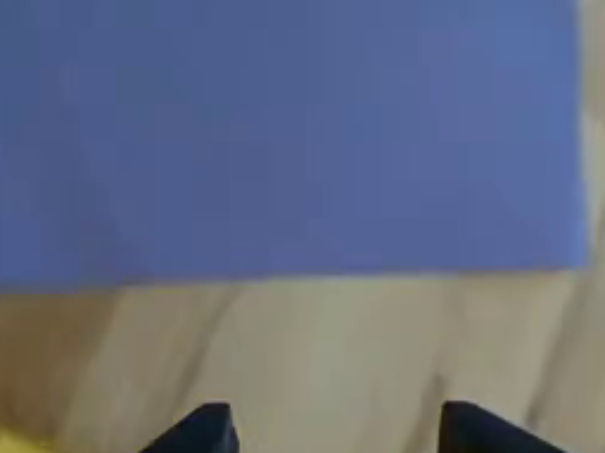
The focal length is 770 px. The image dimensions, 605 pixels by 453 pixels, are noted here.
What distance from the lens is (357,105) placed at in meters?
0.234

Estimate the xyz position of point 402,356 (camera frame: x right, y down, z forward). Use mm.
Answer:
(30, 40, 235)

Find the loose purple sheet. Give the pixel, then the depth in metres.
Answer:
(219, 69), 0.212 metres

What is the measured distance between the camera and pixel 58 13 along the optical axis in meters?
0.191

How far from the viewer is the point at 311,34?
0.747 feet

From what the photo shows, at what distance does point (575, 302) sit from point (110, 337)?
0.553 ft

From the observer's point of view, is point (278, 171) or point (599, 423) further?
point (599, 423)

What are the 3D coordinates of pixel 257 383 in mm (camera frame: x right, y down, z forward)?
(-13, 43, 209)

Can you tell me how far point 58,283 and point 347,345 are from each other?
8.6 centimetres

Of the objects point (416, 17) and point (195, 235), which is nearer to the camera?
point (195, 235)

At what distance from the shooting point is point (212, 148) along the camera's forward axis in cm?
20.8

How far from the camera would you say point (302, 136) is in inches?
8.79

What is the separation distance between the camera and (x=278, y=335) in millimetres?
213

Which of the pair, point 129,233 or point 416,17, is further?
point 416,17

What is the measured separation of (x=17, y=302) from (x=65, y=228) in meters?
0.021

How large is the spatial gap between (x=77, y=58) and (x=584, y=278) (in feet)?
0.620

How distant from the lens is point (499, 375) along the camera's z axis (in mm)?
254

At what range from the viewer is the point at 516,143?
0.266m
